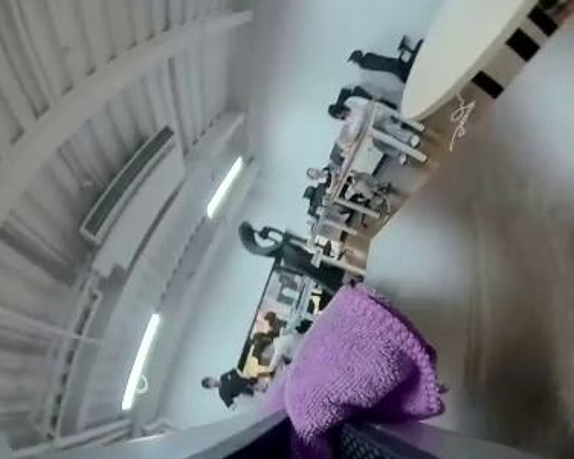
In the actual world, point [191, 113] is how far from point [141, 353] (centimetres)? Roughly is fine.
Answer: approx 309 cm
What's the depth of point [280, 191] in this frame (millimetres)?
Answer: That's 4892 mm.
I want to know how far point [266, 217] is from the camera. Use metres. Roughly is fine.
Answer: About 4.62 m.
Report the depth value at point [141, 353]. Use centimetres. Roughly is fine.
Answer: Roughly 225 cm.
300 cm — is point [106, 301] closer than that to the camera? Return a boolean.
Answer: true
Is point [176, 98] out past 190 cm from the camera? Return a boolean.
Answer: true
